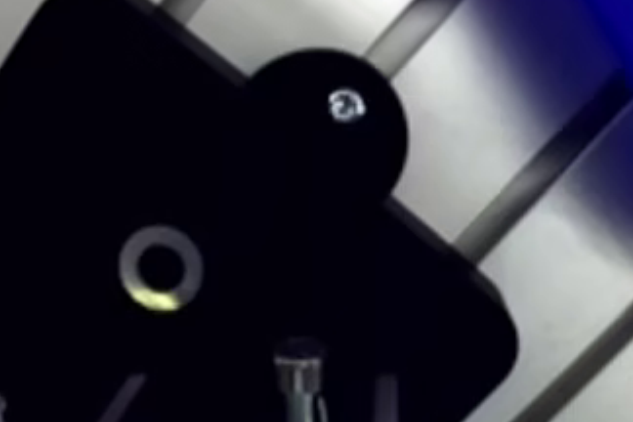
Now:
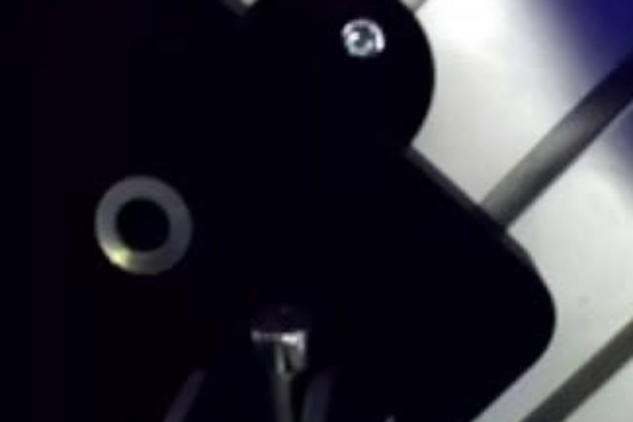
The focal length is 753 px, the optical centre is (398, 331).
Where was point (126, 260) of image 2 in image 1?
[147, 298]
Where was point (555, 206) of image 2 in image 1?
[520, 244]
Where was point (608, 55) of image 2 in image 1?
[560, 111]
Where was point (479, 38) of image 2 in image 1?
[447, 100]
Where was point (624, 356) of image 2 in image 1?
[587, 375]
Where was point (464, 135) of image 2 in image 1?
[436, 185]
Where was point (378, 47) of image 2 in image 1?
[358, 113]
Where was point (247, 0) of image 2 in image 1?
[247, 73]
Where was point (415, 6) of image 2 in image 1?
[390, 75]
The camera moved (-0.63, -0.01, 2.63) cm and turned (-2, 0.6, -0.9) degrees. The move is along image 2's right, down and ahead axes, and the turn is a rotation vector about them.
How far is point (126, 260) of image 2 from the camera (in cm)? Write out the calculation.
In image 1: (147, 298)
Lens distortion: too large to triangulate
Depth ≈ 16.6 cm
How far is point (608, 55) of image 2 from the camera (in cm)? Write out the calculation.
In image 1: (560, 111)
Lens distortion: too large to triangulate
Depth ≈ 15.5 cm
